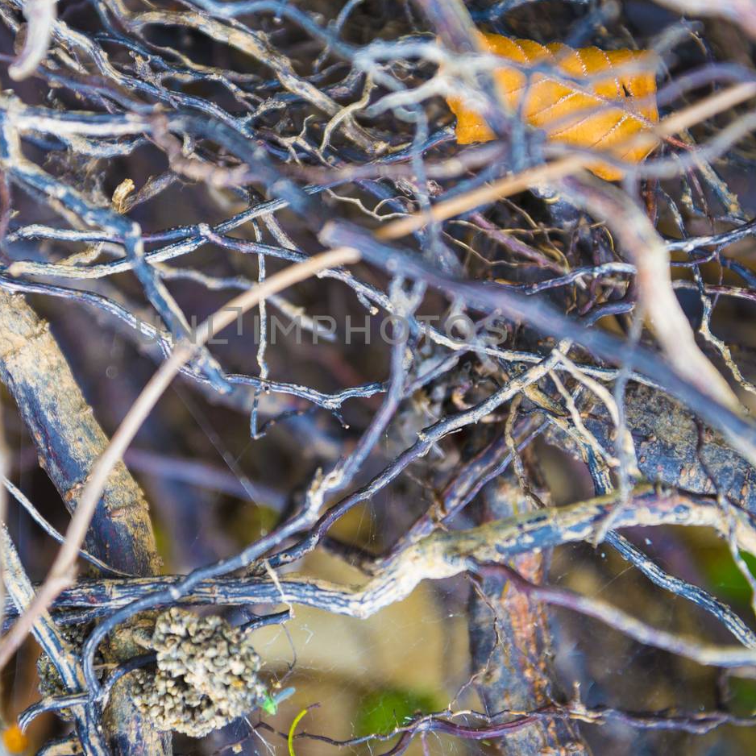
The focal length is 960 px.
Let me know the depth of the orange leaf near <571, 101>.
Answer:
23.1 cm
